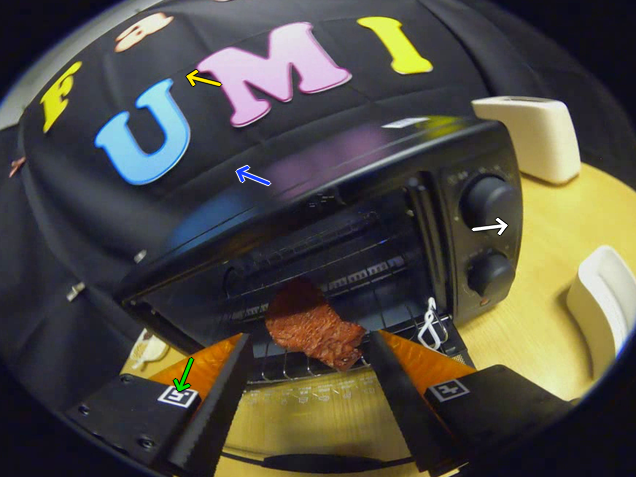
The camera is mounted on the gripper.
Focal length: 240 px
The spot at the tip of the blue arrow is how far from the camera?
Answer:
Its depth is about 59.5 cm.
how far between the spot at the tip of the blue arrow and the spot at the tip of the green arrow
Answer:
roughly 62.1 cm
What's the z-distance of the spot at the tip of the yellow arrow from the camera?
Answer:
Looks like 44.7 cm.
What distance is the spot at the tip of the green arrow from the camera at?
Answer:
6.2 cm, roughly.
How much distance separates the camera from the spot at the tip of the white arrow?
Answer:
10.9 cm from the camera.
